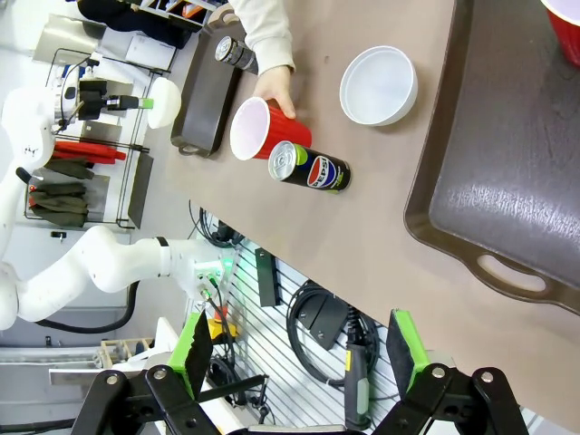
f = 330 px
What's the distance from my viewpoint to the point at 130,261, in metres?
0.786 meters

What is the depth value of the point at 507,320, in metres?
0.299 meters

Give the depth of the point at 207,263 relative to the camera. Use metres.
0.916 meters

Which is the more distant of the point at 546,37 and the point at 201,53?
The point at 201,53

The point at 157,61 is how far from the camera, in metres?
3.065 meters

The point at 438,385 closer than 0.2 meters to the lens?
Yes

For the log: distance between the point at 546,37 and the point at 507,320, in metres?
0.332 meters

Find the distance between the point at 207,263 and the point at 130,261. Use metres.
0.220 meters

